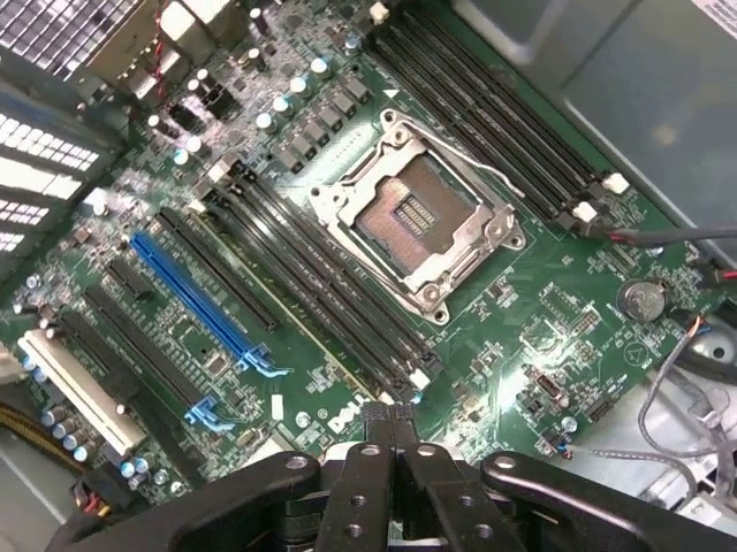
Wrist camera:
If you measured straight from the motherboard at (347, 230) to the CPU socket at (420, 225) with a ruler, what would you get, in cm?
3.9 cm.

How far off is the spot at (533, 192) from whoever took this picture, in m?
0.235 m.

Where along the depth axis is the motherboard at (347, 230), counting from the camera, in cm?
24.4 cm.

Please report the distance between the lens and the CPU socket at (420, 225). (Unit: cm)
24.0 cm.

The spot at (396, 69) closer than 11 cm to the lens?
No.

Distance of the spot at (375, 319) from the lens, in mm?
243 mm.

